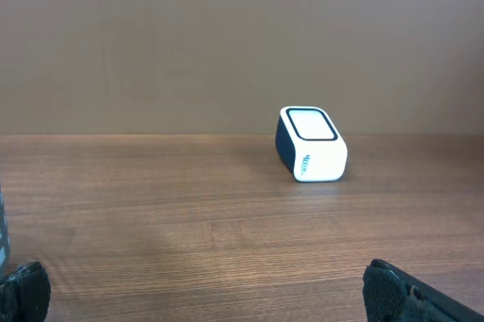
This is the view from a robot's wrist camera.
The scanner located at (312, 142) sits 19 inches from the camera.
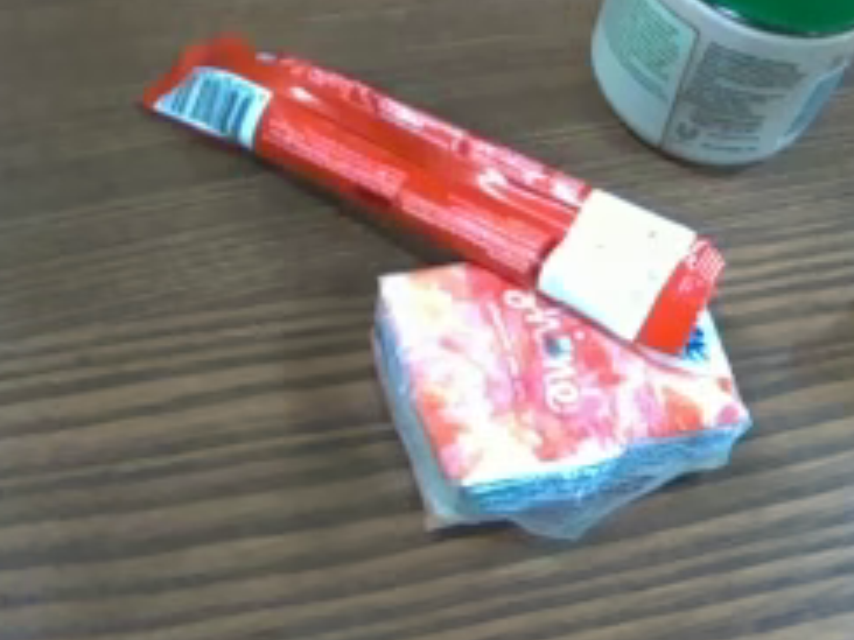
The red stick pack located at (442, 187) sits 10 inches from the camera.
